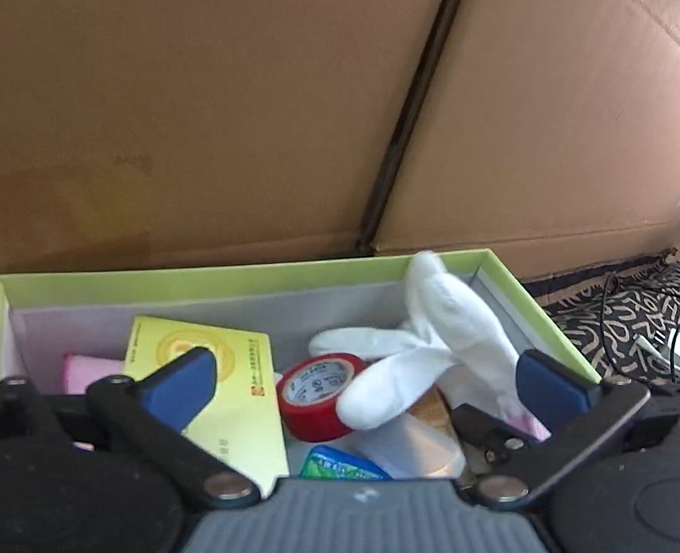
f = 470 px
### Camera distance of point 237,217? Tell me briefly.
Estimated at 8.8 inches.

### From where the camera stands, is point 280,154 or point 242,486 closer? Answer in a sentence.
I'd say point 242,486.

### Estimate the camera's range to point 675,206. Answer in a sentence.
I'd say 22.5 inches.

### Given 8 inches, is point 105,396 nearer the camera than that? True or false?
True

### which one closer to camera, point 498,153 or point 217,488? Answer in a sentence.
Point 217,488 is nearer.

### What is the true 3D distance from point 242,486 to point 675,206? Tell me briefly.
Around 29.1 inches.

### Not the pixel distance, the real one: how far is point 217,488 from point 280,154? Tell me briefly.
Close to 6.8 inches.

